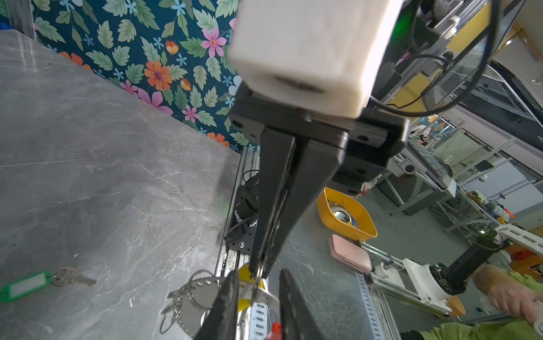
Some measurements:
depth of the yellow bin at x=366, y=231
I need it in inches.
29.2
Estimate the physical length of the pink case at x=349, y=254 from the picture. I need it in inches.
6.6
